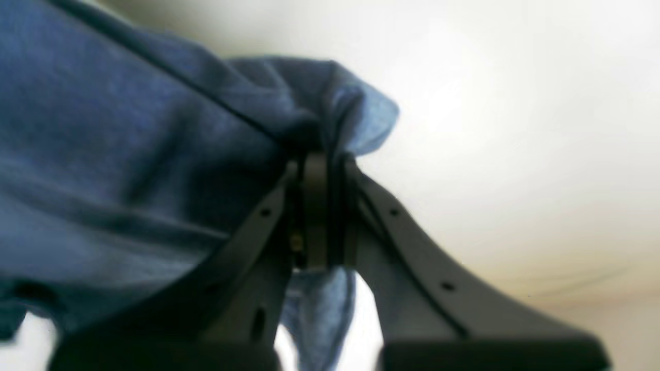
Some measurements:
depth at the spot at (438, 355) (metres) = 0.04
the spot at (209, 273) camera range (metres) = 0.06
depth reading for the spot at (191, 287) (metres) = 0.06
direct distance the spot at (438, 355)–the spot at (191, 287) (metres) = 0.05
